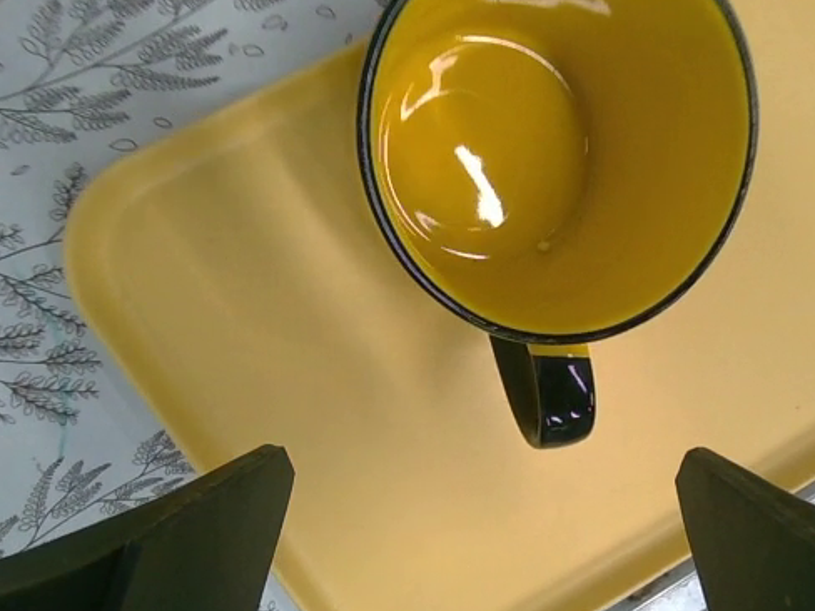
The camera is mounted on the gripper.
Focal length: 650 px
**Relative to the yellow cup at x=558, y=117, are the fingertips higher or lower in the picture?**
lower

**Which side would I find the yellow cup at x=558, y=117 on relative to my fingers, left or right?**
right

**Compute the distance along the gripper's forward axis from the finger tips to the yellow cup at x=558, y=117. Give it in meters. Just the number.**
0.118

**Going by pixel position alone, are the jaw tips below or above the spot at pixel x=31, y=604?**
above

